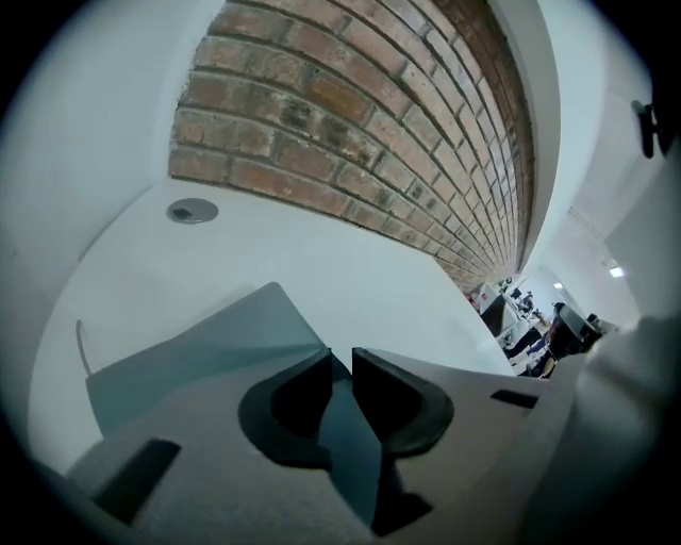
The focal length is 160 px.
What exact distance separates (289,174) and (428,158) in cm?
31.1

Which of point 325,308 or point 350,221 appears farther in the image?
point 350,221

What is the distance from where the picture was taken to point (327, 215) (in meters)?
0.336

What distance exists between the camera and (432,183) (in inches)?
14.06

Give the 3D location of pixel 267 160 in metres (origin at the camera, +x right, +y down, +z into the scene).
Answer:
(-0.119, -0.183, 0.219)

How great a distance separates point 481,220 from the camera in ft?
1.855

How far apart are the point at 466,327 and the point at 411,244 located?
308mm

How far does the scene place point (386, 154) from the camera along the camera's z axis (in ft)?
0.899

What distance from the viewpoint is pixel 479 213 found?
521 millimetres

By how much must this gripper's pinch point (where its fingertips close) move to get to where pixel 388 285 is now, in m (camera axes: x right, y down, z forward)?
(0.073, -0.029, 0.148)

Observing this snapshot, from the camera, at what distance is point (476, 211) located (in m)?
0.504

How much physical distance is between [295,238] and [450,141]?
42.7 centimetres

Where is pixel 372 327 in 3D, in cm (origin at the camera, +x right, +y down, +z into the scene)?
(3.7, 6.4, 17.5)

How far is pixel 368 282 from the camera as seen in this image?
0.770 feet

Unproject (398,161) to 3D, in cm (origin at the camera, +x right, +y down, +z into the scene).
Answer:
(12.4, -23.3, 29.0)

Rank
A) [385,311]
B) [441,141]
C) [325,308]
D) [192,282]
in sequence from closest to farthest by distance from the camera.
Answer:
[192,282] < [325,308] < [385,311] < [441,141]

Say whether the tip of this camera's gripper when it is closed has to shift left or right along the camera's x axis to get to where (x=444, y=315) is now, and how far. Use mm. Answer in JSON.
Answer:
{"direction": "right", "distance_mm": 207}

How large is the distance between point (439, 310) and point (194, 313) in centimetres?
37.9

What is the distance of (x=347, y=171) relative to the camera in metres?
0.280

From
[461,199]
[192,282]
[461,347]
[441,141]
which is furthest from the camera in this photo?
[461,199]

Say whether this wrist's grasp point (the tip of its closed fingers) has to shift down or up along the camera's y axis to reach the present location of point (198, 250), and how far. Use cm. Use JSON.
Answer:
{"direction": "up", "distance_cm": 7.4}

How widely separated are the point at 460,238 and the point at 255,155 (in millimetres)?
777

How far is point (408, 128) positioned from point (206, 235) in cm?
38.4

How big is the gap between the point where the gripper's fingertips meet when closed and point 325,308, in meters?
0.058

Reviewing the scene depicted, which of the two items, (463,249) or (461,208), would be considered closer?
(461,208)

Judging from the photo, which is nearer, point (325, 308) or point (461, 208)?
point (325, 308)

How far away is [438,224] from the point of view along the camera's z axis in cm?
48.7
